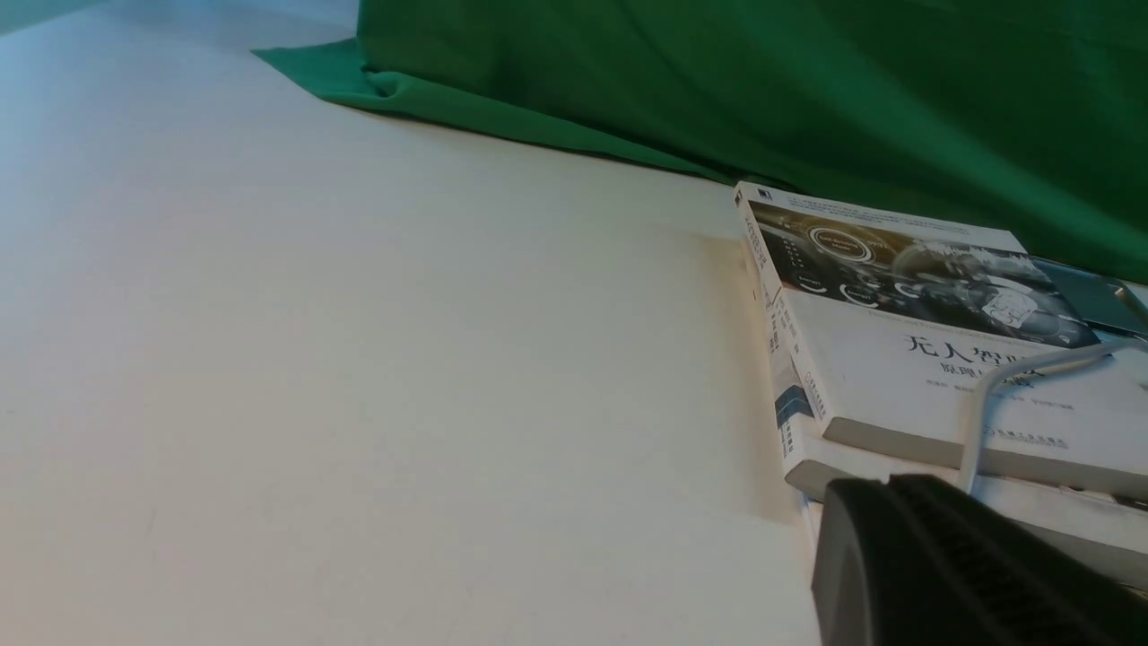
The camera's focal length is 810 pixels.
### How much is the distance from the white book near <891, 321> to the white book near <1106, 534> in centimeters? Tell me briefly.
The distance is about 12.3 cm.

